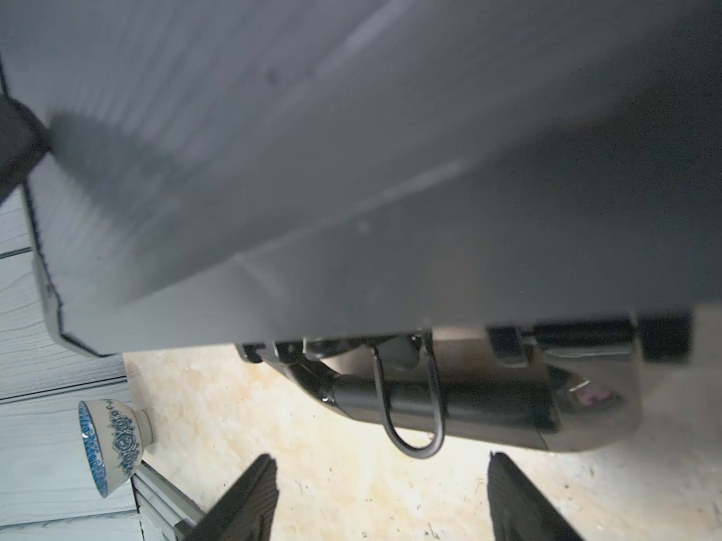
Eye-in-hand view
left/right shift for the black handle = right 1.7 cm
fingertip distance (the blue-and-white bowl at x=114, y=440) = 43.5 cm
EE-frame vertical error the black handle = up 0.5 cm
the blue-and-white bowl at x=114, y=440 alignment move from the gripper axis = left 32.4 cm, then down 23.0 cm
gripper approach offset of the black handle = 1.3 cm
